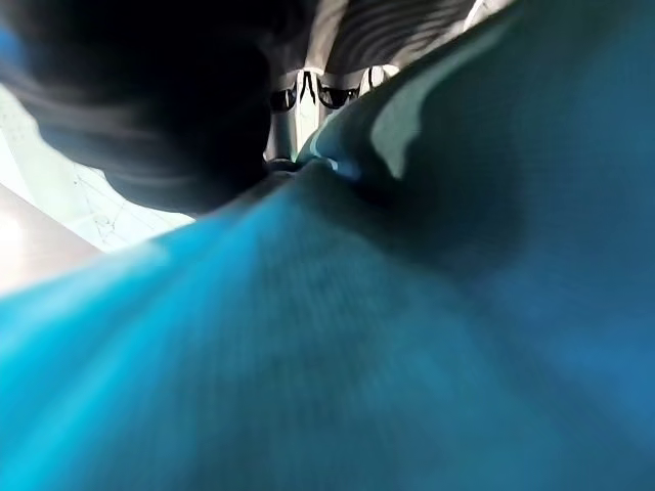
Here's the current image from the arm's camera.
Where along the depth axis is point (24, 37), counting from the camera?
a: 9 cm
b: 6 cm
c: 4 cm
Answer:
b
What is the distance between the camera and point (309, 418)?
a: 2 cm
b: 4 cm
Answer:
b
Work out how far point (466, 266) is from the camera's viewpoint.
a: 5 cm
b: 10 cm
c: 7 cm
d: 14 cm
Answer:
c
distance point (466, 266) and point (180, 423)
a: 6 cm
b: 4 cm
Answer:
a
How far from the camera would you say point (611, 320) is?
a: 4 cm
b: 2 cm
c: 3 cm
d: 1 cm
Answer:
a
